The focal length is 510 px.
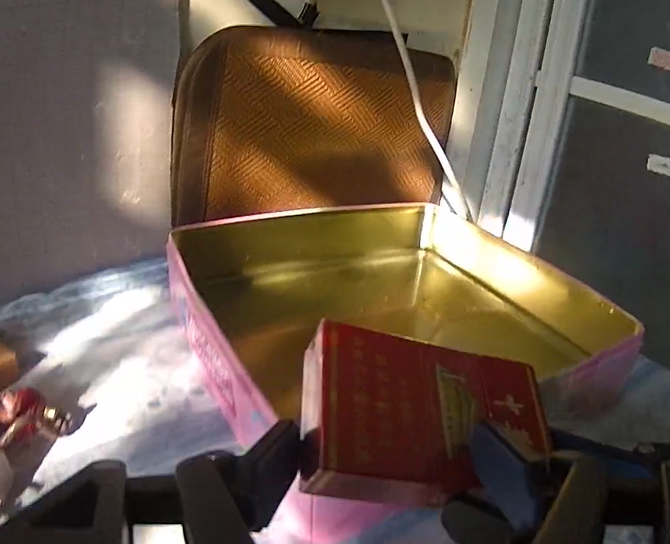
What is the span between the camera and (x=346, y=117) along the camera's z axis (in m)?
0.523

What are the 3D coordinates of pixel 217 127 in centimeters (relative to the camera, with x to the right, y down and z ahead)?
(-11.0, -13.4, 45.2)

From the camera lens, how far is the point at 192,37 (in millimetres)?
419

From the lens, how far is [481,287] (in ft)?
1.728

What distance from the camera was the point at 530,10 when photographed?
562mm

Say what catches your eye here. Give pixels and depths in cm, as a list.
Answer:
- pink tin (219, 356): 30.6 cm

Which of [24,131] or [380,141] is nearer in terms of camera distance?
[24,131]

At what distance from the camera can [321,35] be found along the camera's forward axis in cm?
47.7

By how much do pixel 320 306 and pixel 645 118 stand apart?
1.305 feet

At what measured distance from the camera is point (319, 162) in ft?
1.760

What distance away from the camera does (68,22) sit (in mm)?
342

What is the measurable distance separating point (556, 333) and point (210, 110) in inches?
14.93

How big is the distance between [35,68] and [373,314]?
377 millimetres

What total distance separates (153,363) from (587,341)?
14.37 inches

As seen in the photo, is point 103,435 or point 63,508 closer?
point 63,508

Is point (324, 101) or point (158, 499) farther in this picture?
point (324, 101)

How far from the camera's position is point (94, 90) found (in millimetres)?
383

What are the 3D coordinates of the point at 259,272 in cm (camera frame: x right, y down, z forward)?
(-7.7, 0.0, 51.2)
